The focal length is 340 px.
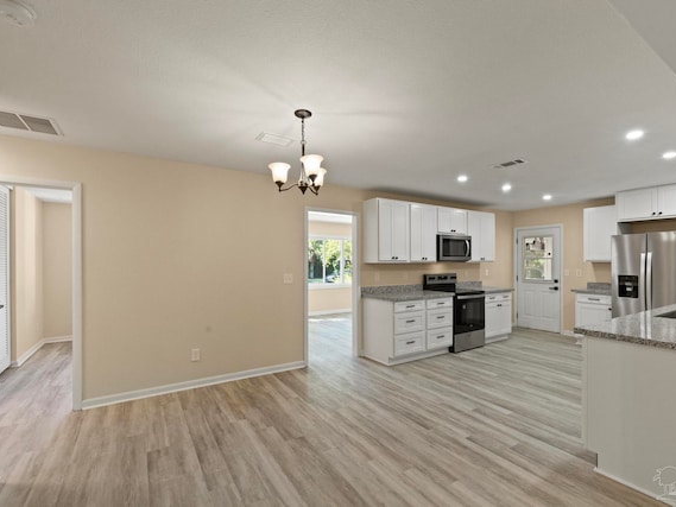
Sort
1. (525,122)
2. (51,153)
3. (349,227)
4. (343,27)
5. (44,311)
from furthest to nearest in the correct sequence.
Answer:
1. (349,227)
2. (44,311)
3. (51,153)
4. (525,122)
5. (343,27)

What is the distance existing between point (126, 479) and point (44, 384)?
257cm

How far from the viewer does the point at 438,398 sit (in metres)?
3.37

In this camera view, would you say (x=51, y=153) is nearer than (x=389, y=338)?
Yes

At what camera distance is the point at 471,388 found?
11.9 feet

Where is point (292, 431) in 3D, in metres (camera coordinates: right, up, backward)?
(-0.37, -1.45, -2.73)

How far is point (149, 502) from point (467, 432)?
7.40 feet

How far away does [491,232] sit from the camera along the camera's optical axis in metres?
6.23

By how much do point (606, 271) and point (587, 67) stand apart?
17.4 feet

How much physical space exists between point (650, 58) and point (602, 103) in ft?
1.73

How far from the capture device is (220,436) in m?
2.67

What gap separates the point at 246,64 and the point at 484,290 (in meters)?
5.12

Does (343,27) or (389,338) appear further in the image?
(389,338)

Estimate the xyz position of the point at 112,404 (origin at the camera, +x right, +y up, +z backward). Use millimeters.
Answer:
(-2195, -1468, -3273)

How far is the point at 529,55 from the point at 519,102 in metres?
0.58

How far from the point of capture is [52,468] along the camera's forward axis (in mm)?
2252

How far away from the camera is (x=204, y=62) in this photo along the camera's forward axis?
1.83m

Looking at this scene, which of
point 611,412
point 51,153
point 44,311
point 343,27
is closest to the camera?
point 343,27

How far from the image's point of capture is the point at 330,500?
1941mm

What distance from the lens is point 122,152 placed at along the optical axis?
337 centimetres

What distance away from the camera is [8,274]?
4.28 metres

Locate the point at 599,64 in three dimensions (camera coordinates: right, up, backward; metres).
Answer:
(1.41, 1.02, -1.81)

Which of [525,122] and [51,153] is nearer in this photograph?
[525,122]
